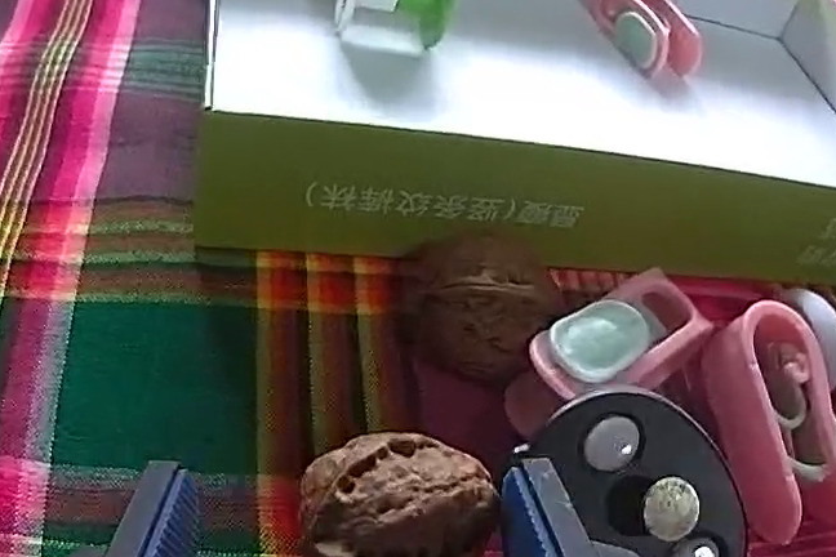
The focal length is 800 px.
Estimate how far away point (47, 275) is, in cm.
15.7
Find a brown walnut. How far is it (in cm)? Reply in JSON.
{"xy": [398, 521], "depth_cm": 10.9}
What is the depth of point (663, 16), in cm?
25.8
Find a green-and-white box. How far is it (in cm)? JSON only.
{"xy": [556, 215], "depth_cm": 16.7}
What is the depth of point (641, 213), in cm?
16.9
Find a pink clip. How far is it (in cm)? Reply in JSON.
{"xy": [646, 29], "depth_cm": 24.4}
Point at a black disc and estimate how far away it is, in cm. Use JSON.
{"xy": [653, 506], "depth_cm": 11.7}
